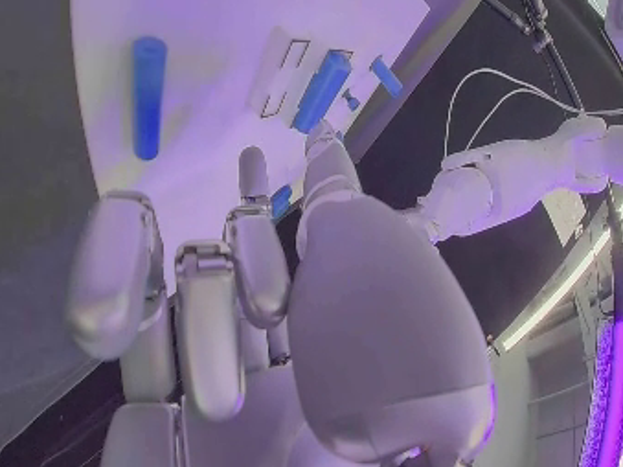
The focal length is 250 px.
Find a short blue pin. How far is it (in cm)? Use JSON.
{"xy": [147, 52], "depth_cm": 7.6}
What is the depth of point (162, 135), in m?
0.126
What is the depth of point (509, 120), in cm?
56.9
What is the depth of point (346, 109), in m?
0.328
